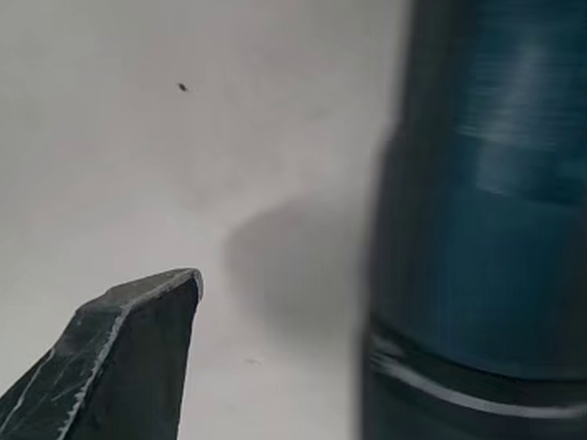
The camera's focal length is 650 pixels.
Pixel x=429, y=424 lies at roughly 7.9cm from the camera.
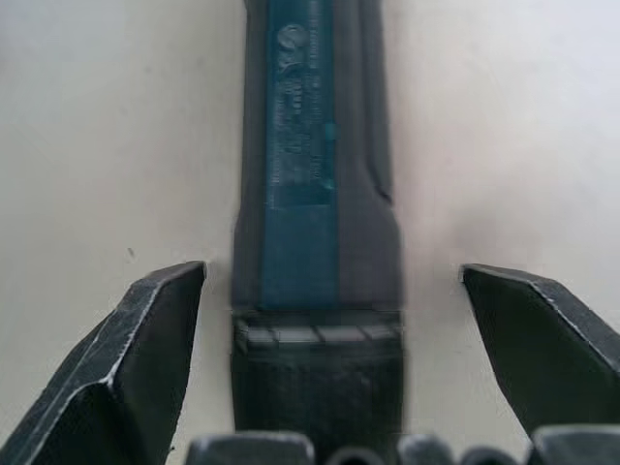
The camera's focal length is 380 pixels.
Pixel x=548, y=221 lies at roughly 10.5cm from the camera.
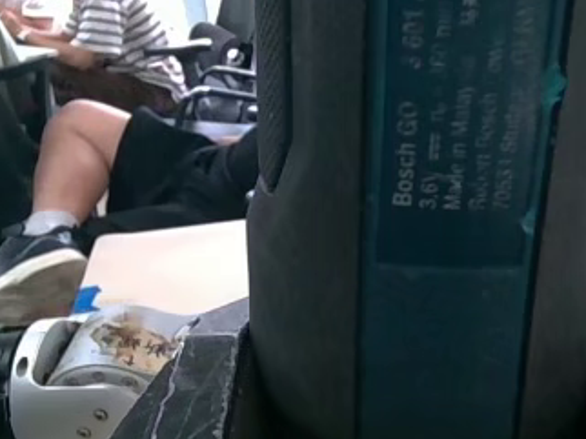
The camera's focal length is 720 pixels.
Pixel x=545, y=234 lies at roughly 5.9cm from the camera.
